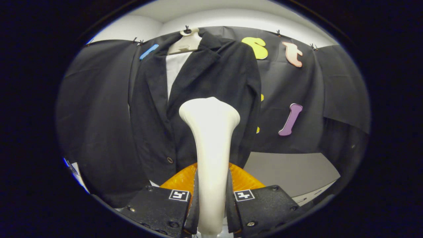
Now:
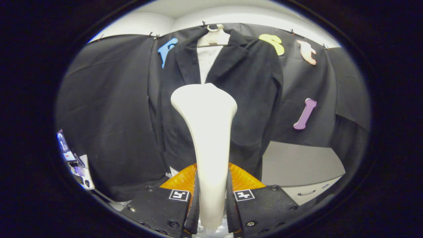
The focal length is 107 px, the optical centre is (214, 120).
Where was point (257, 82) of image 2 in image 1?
[228, 91]
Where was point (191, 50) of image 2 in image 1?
[160, 58]
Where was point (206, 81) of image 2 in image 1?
[171, 94]
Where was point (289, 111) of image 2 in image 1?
[272, 118]
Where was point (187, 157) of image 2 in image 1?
[161, 171]
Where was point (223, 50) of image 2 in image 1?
[191, 56]
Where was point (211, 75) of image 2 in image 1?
[176, 87]
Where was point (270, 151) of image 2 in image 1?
[252, 162]
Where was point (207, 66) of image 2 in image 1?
[173, 76]
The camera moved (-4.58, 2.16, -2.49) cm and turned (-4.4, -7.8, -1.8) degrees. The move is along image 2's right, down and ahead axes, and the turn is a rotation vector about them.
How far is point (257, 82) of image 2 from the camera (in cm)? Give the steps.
Same point in image 1: (228, 91)
Lens distortion: too large to triangulate
Depth by eye ≈ 24.4 cm
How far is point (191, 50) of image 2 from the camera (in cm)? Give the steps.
Same point in image 1: (160, 58)
Lens distortion: too large to triangulate
Depth by eye ≈ 25.8 cm
